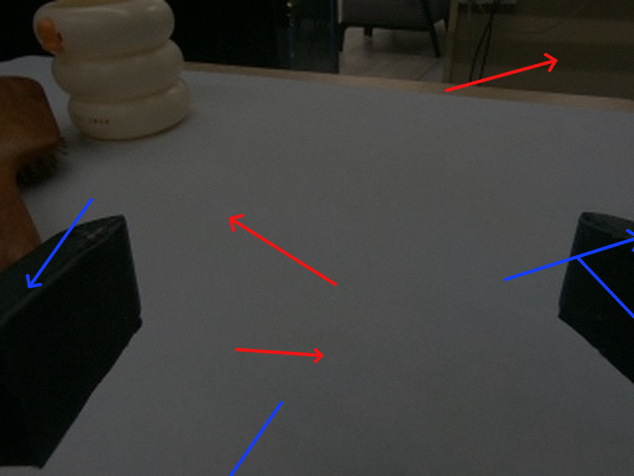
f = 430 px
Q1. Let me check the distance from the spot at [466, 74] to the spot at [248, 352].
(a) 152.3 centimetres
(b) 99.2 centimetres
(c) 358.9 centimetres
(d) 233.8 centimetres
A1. (a) 152.3 centimetres

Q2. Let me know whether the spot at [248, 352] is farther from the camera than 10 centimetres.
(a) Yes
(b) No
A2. (a) Yes

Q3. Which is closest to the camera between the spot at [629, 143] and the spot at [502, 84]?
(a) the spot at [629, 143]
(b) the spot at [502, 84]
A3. (a) the spot at [629, 143]

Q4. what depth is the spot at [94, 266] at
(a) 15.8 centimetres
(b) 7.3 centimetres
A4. (b) 7.3 centimetres

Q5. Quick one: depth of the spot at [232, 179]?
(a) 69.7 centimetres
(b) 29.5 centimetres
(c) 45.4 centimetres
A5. (b) 29.5 centimetres

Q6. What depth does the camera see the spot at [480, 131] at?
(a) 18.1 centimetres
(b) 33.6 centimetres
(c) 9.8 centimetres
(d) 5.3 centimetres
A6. (b) 33.6 centimetres

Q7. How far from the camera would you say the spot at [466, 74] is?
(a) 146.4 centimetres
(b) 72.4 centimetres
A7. (a) 146.4 centimetres

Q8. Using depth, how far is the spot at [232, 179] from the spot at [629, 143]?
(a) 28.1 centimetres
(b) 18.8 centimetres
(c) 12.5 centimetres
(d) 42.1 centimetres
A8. (a) 28.1 centimetres

